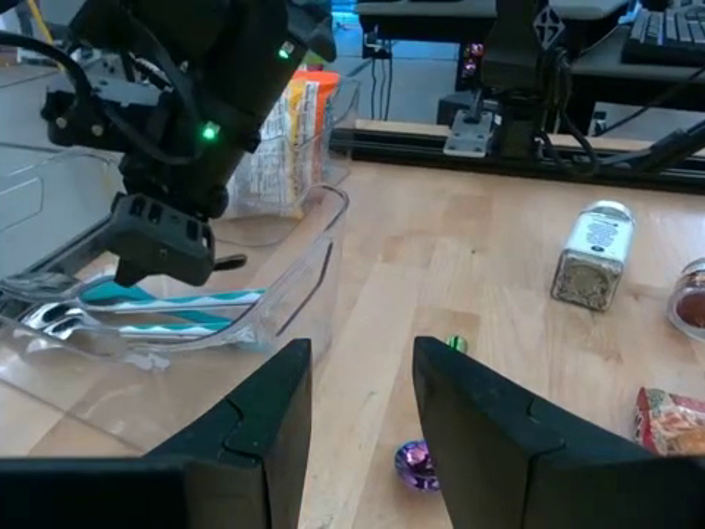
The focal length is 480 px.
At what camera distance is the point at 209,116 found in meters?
0.249

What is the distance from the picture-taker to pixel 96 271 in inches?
16.06

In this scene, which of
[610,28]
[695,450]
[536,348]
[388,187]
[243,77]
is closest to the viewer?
[695,450]

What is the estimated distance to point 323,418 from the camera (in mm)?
282

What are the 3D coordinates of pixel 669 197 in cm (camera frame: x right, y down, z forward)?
(34.3, -7.3, 54.2)

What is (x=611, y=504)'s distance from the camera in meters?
0.046

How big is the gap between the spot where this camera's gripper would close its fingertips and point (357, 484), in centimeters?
16.7

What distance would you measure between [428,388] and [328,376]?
0.735 ft

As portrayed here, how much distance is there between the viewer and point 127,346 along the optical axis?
0.326 m

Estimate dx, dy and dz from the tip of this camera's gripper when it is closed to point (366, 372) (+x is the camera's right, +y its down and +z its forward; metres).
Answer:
(0.007, 0.051, 0.205)

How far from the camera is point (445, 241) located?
1.513 ft

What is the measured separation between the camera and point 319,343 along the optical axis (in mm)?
334

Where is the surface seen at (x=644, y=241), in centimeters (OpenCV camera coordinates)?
(27.0, -2.1, 46.3)

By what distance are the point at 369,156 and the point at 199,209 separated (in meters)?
0.396

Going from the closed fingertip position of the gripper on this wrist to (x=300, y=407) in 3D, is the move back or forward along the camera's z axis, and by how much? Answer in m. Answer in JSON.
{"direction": "back", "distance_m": 0.027}

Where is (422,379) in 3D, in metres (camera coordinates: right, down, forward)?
(0.014, 0.024, 0.100)

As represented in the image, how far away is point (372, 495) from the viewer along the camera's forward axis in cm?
24.2

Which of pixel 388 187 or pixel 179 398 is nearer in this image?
pixel 179 398

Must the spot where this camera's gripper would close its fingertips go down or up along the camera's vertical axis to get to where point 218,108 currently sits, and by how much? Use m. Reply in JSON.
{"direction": "up", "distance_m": 0.104}

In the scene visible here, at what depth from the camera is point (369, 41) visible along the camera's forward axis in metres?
1.048

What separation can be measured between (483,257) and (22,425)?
372mm

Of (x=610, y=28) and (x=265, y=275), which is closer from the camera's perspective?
(x=265, y=275)

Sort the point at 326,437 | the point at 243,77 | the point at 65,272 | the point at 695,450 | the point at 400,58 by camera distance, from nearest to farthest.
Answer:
the point at 695,450
the point at 243,77
the point at 326,437
the point at 65,272
the point at 400,58

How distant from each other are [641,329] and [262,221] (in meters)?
0.342

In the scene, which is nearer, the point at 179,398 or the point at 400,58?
the point at 179,398

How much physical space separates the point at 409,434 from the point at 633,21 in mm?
1022

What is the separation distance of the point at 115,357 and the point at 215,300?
0.260 feet
